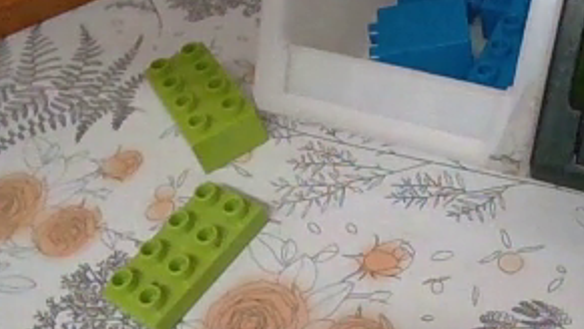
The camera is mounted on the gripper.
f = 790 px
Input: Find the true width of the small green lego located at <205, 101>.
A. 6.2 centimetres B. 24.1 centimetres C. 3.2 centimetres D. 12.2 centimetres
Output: C. 3.2 centimetres
